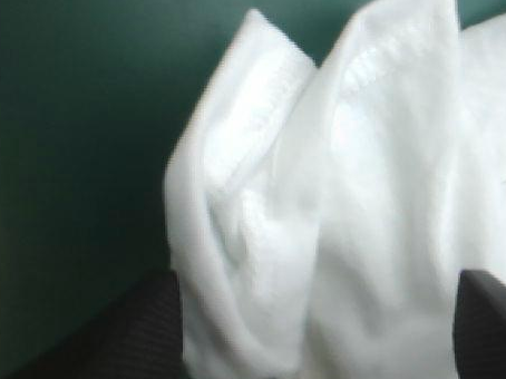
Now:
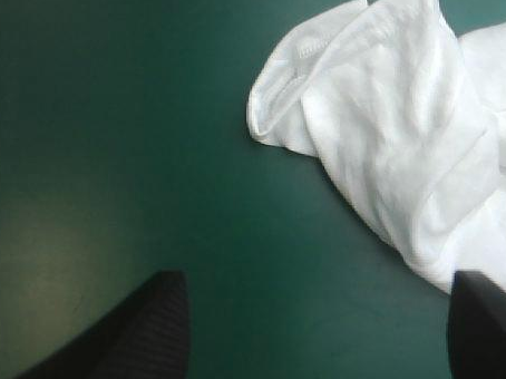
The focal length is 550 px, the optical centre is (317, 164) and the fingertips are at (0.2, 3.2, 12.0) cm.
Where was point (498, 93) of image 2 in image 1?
[495, 156]
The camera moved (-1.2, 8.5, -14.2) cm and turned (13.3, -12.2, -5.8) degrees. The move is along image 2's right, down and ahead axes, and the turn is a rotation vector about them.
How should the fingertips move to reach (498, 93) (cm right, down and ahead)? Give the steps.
Same point in image 1: (495, 156)
Lens distortion: small
With the camera's turn undone = (495, 156) rotated by (-13.3, 12.2, 5.8) degrees = (637, 319)
Parallax in y = 319 - 93 = 226 px
Pixels from centre = 319 - 164 = 155 px
Depth = (focal length * move down - pixels from centre * move ahead) / parallax = (550 * 8.5 - 155 * (-14.2)) / 226 = (4675 - (-2201)) / 226 = 6876 / 226 = 30.4 cm
Right of the camera = (x - centre x) * depth / focal length = (498 - 317) * 30.4 / 550 = 10.0 cm
Down from the camera = (y - centre y) * depth / focal length = (93 - 164) * 30.4 / 550 = -3.9 cm
Offset = (right, down, depth) - fingertips = (10.0, -3.9, 30.4) - (0.2, 3.2, 12.0) = (9.8, -7.1, 18.4) cm
Is that point where the fingertips would close? no
